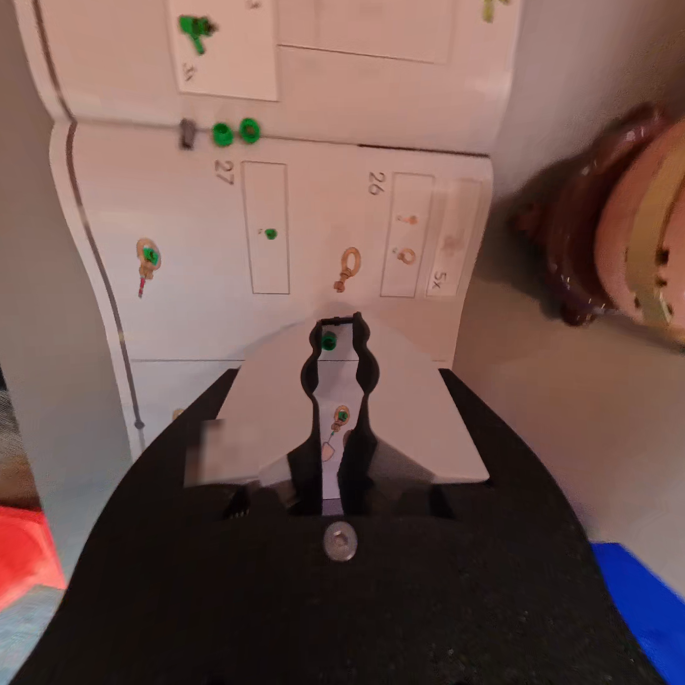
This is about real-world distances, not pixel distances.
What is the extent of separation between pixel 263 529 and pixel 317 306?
0.353ft

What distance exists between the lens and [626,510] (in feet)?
0.748

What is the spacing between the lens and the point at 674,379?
0.189m

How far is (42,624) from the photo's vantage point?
3.651 feet

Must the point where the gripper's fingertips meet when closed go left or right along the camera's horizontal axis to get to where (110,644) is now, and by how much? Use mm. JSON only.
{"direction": "left", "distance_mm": 30}

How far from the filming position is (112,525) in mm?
55

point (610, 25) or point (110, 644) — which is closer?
point (110, 644)

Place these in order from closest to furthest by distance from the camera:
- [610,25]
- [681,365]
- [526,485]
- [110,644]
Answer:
[110,644]
[526,485]
[610,25]
[681,365]

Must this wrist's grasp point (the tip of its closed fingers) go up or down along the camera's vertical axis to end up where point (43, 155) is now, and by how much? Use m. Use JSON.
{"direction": "up", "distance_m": 0.064}

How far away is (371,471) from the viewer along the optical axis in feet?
0.240

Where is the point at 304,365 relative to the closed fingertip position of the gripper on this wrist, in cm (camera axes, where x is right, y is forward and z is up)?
(-1.1, -4.8, -1.8)

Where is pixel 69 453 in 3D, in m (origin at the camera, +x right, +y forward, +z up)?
(-0.148, 0.156, -0.061)

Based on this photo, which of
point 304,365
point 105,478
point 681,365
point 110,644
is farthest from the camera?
point 681,365

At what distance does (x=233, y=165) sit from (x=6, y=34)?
8.3 centimetres

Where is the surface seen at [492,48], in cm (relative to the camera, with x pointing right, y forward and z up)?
(6.2, 11.9, 12.2)

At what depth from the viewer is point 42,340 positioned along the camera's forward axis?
0.136 meters

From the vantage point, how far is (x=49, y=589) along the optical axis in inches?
41.88

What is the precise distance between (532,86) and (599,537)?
0.320 meters

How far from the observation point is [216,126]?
0.115 meters

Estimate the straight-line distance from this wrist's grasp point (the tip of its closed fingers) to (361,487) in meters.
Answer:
0.114

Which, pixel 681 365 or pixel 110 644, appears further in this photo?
pixel 681 365

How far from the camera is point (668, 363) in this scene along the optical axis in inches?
7.23

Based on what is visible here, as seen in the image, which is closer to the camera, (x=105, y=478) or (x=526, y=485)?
(x=526, y=485)

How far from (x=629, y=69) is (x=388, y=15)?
11.0 centimetres

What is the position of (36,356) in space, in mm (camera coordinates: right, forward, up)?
(-147, 138, -7)

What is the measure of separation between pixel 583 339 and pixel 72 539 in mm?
330

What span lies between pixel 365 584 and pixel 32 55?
192 mm
